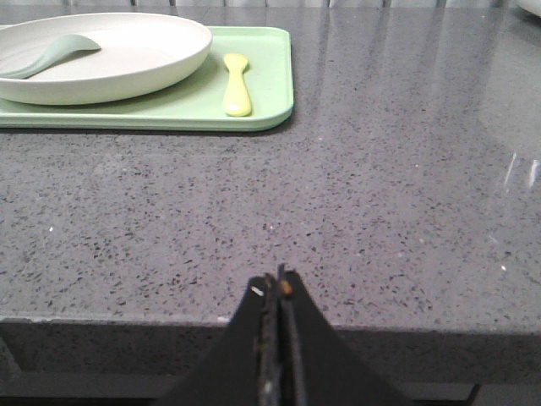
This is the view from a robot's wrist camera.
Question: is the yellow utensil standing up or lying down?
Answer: lying down

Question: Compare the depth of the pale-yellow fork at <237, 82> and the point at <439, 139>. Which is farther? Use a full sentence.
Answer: Given the pale-yellow fork at <237, 82> and the point at <439, 139>, the farther one from the lens is the pale-yellow fork at <237, 82>.

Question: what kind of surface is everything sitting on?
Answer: it's all on a shiny, speckled stone-look countertop.

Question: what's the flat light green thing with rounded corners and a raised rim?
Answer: a tray

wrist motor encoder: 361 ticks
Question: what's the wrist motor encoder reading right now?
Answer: 361 ticks

